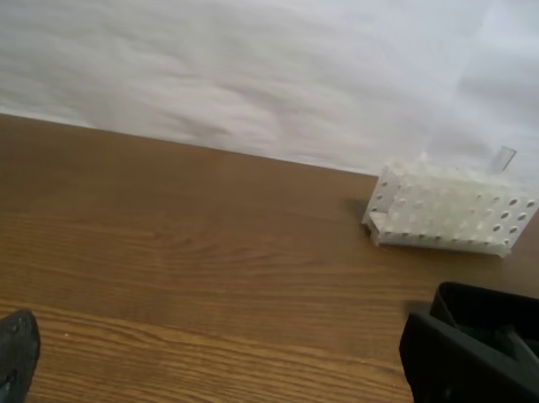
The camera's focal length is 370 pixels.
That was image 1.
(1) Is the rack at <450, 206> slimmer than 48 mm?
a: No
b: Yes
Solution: a
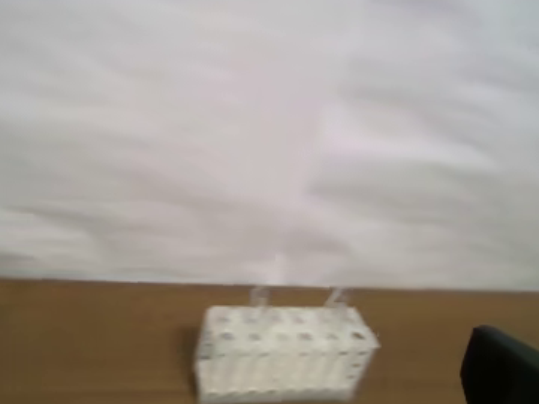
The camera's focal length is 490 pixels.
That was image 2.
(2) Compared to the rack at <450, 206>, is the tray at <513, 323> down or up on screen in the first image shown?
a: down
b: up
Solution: a
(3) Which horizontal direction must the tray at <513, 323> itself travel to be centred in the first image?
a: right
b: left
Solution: b
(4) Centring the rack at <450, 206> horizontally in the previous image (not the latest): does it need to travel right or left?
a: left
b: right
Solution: a
